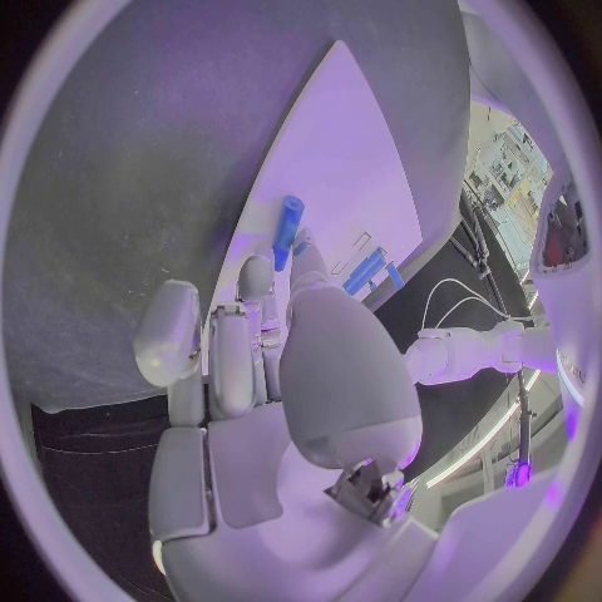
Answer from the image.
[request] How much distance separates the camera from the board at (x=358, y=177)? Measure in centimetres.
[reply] ~11.9 cm
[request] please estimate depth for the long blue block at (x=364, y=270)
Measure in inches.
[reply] ~8.0 in
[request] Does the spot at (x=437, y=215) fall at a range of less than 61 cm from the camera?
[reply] Yes
